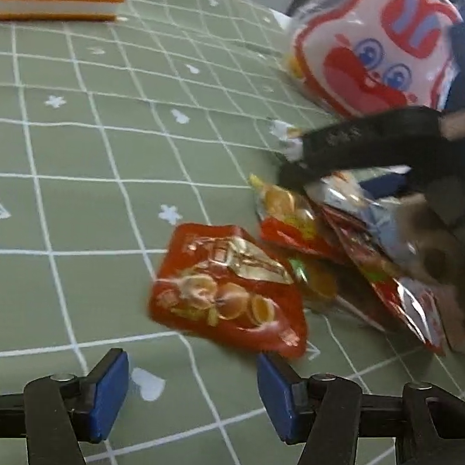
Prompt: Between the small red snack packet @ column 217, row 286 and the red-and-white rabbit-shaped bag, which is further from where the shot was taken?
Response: The red-and-white rabbit-shaped bag

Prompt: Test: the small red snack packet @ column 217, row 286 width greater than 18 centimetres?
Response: No

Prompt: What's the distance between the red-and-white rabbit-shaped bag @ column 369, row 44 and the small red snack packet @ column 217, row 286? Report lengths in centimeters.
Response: About 39.1 centimetres

